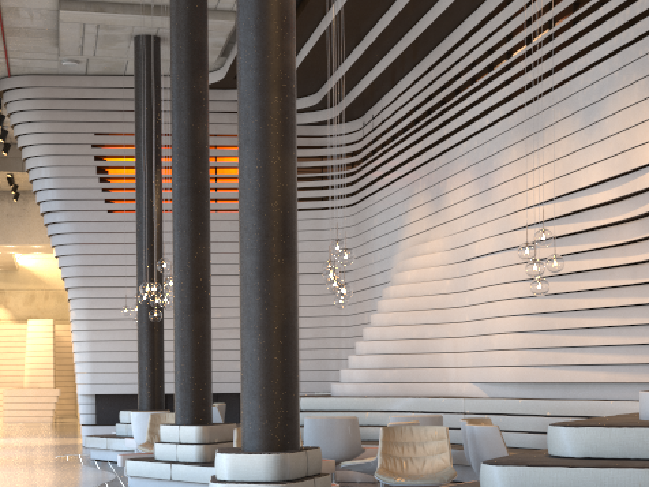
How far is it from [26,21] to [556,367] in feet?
30.6

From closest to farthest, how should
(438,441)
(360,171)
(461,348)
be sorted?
(438,441) → (461,348) → (360,171)

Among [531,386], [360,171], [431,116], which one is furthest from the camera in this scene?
[360,171]

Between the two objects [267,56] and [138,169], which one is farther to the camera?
[138,169]

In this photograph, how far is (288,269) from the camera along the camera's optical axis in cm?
762

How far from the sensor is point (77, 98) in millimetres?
20327

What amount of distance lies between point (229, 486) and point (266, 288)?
1251mm

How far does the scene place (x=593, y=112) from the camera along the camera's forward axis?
430 inches

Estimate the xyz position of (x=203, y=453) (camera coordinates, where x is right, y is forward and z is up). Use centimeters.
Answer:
(-116, 1142, -201)

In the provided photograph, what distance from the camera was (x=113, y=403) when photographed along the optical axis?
68.1 feet

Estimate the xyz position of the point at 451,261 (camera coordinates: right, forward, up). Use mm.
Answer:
(1552, 14635, -221)

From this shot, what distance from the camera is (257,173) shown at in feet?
25.1

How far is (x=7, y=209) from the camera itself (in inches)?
1278

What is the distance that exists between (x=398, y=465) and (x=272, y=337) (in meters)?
2.62

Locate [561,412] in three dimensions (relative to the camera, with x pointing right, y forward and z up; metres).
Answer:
(2.42, 12.12, -1.72)

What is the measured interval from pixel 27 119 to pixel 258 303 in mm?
13727

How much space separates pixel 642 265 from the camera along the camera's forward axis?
10.7 meters

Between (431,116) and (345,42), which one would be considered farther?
(345,42)

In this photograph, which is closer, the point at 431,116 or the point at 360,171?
the point at 431,116

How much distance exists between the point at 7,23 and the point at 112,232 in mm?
4231

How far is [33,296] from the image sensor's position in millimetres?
40141

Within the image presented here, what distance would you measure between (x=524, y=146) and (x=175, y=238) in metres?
3.69

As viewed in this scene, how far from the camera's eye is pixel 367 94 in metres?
18.5
